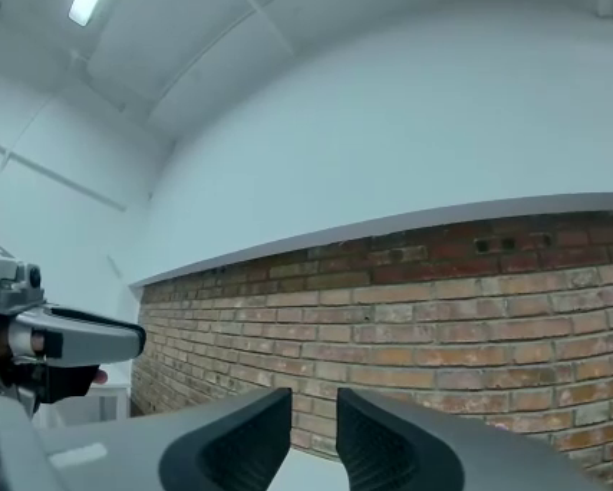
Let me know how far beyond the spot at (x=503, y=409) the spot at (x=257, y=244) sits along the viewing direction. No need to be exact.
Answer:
45 cm.
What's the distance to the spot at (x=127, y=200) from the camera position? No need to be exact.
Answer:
179 cm.
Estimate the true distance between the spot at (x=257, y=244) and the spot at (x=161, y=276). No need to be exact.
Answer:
89 cm.
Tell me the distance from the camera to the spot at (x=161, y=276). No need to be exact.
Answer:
122 cm.
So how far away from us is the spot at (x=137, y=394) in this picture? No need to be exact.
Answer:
122 cm.
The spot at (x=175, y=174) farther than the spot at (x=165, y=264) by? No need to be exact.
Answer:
56 cm.
